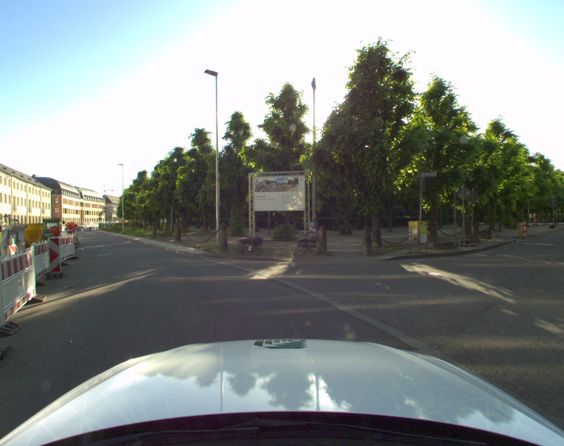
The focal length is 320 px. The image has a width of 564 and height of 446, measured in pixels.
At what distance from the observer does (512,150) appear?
27168 mm

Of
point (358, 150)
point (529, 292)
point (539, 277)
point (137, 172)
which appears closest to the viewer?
point (529, 292)

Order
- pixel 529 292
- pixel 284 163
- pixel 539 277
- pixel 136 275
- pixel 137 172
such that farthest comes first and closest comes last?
1. pixel 137 172
2. pixel 284 163
3. pixel 136 275
4. pixel 539 277
5. pixel 529 292

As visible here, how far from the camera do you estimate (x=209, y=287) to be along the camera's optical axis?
24.2ft

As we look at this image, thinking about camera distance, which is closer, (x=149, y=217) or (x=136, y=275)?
(x=136, y=275)

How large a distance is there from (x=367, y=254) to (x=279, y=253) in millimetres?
3629

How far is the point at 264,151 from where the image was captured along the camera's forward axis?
18.5 metres

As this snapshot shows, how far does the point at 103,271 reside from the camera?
1019 centimetres

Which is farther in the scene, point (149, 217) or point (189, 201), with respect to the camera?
point (149, 217)

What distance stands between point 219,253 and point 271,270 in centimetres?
462

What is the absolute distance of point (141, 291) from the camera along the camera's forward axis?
23.3ft

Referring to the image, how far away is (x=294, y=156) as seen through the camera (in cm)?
2059

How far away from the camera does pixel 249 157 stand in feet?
66.8

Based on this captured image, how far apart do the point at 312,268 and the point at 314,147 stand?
6.20 metres

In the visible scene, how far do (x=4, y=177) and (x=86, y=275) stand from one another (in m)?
84.6

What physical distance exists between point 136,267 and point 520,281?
11151 mm

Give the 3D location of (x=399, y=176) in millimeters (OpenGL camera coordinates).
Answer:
(5173, 2028, -14092)

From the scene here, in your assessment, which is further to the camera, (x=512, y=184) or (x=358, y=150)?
(x=512, y=184)

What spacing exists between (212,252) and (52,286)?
666 cm

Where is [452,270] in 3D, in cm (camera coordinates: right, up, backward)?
(478, -131, -905)

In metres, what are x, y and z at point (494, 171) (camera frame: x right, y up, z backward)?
(15.55, 3.76, -23.54)

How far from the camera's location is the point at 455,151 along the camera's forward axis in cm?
1782

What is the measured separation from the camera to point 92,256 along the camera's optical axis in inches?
588
